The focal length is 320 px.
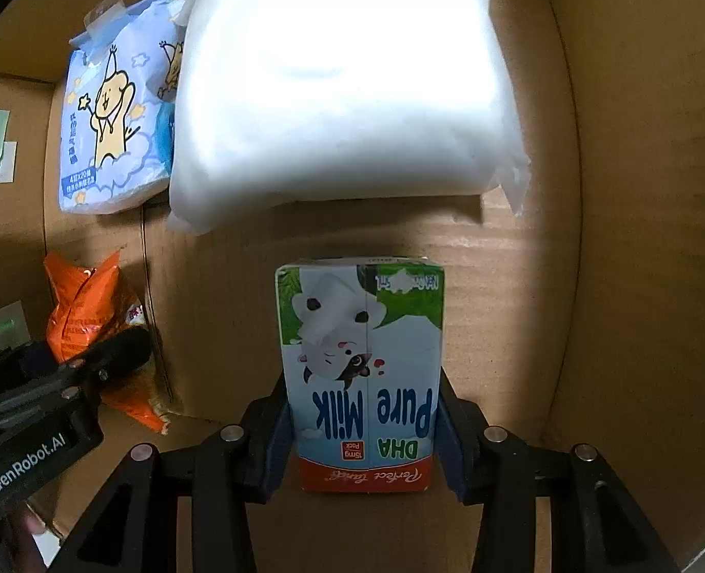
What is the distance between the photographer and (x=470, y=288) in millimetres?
114

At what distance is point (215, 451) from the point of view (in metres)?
0.066

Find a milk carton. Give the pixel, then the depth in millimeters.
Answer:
(363, 369), 87 millimeters

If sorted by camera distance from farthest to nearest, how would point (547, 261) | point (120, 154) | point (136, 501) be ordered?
point (547, 261) → point (120, 154) → point (136, 501)

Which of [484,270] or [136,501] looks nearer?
[136,501]

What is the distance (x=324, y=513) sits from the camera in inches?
3.89

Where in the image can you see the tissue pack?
(114, 113)

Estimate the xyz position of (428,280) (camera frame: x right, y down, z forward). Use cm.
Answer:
(2.0, -0.2, 8.1)

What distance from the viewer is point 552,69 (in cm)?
8.9

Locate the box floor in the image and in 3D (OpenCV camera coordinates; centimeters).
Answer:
[509, 292], at (6.0, 0.2, 11.2)

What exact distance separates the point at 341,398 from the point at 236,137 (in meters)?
0.075

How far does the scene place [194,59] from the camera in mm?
59

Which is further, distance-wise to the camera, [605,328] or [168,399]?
[168,399]

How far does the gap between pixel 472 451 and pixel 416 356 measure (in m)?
0.031

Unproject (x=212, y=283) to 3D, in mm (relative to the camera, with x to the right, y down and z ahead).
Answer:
(-59, -1, 124)

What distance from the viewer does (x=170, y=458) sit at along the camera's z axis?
6.6 centimetres

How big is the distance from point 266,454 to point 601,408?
0.127m

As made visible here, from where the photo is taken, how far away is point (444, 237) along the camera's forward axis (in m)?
0.110

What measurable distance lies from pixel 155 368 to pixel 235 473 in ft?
0.339

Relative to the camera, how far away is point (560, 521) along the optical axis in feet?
0.156
